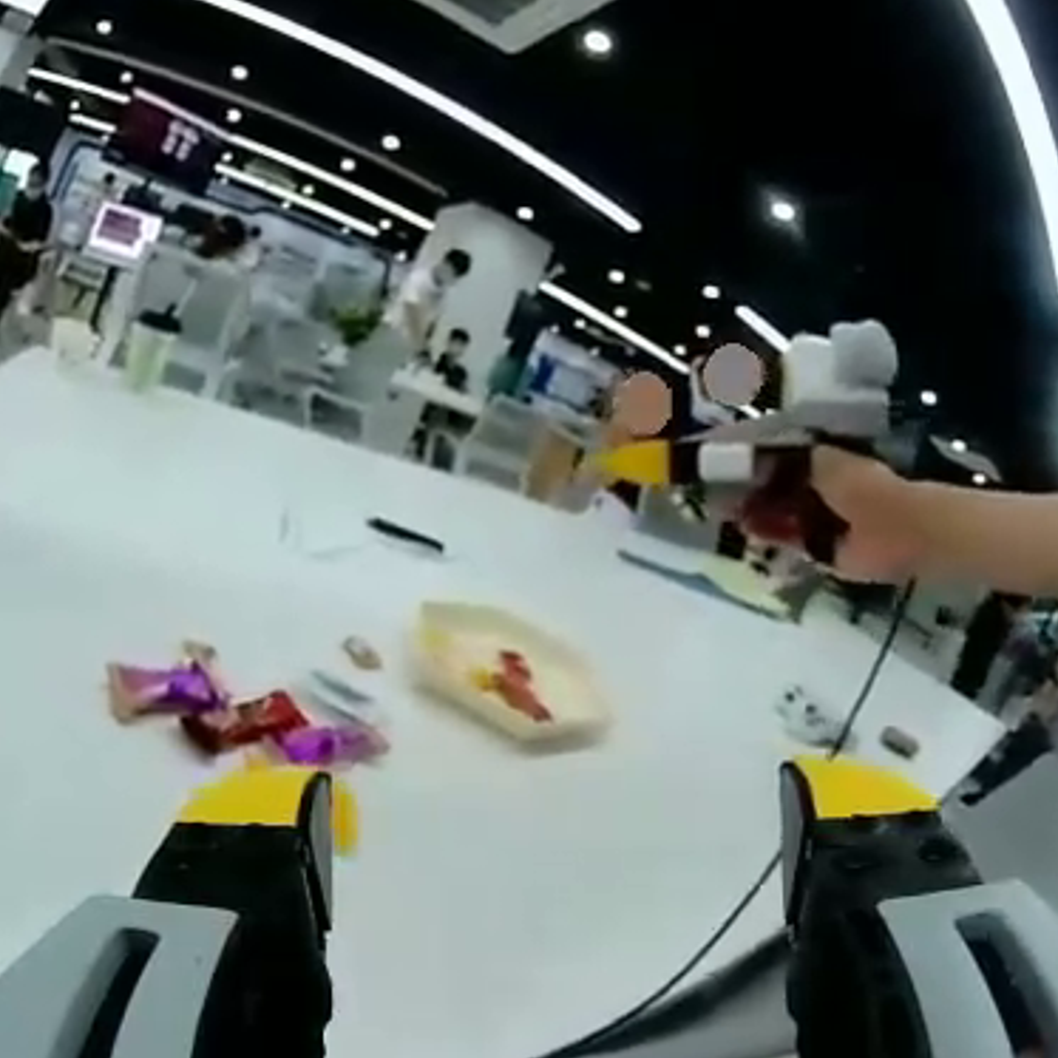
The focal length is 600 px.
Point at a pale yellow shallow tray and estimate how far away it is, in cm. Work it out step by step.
Location: (460, 639)
Endpoints: (418, 624), (605, 726)
Span in pixels = sqrt((605 - 418)**2 + (726 - 624)**2) = 213 px
Real span ~ 20.5 cm
Distance from the camera = focal length * real span / span in pixels = 600 * 20.5 / 213 = 57.7 cm
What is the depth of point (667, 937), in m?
0.305
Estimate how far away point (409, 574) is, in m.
0.729
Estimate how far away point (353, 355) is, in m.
2.769
